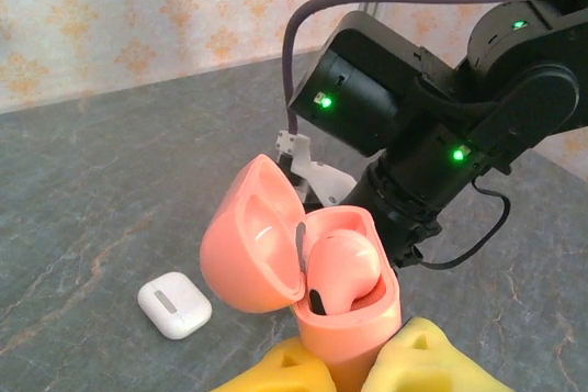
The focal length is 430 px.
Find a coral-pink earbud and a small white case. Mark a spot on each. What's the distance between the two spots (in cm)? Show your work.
Coral-pink earbud: pixel (345, 260), depth ≈ 8.3 cm
Small white case: pixel (171, 301), depth ≈ 35.4 cm
Gap across the image ≈ 16.2 cm
Depth gap = 35.4 − 8.3 = 27.1 cm
Total distance = √(gap across the image² + depth gap²) = √(16.2² + 27.1²) = 31.6 cm
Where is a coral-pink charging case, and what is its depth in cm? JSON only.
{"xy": [249, 262], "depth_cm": 7.2}
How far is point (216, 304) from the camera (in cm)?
38.5
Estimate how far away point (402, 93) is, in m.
0.245
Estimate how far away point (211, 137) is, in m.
0.565
